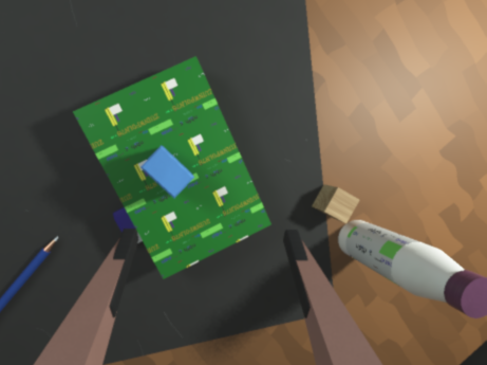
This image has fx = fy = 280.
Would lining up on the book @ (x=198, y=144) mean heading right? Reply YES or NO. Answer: NO.
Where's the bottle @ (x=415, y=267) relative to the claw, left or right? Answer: Right.
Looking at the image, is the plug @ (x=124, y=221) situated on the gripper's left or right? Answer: Left.
